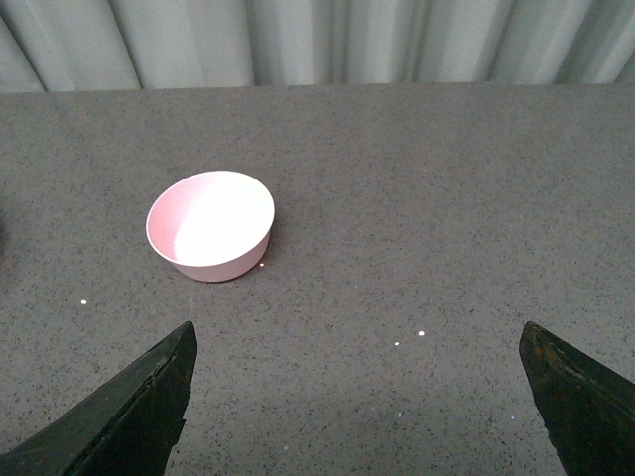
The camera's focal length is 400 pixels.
What is the remaining forward travel for the fingers to reach the bowl at (x=210, y=225), in cm? Round it. Say it as you would aloud.
=> Thirty centimetres
Should the hand be moved left or right to match up with the bowl at (x=210, y=225)?
=> Left
